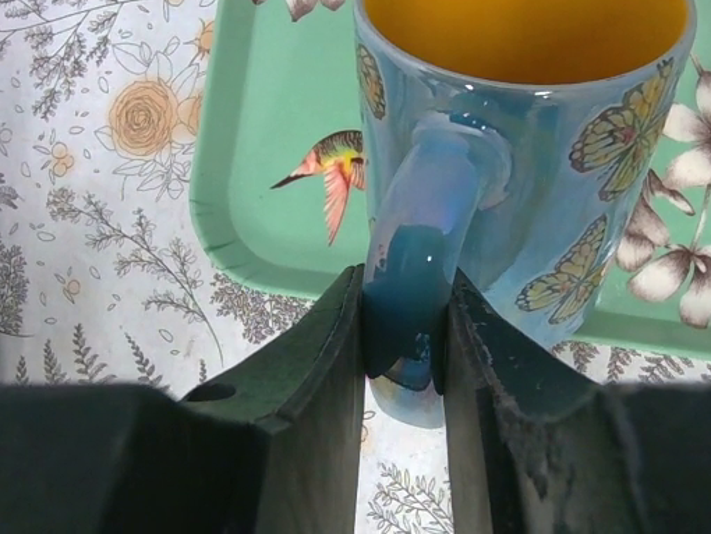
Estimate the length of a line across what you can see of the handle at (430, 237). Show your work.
Actual size ≈ 6.7 cm
Endpoints: (384, 411), (460, 125)
Size in pixels = √((460 − 384)² + (411 − 125)²) = 296 px
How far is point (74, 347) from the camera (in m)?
0.30
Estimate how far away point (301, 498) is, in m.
0.07
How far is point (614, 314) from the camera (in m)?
0.24
